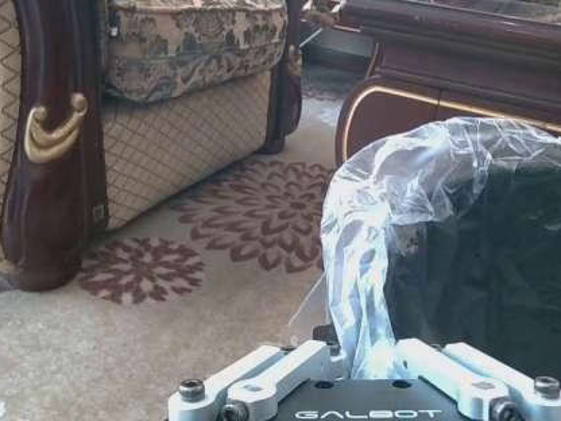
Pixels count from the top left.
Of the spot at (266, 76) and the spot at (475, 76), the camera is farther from the spot at (266, 76).
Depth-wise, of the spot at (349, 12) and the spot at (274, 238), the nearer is the spot at (349, 12).
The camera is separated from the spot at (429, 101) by 24 inches.
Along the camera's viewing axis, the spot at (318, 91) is 89 inches out.
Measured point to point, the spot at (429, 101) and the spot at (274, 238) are 22 inches apart.
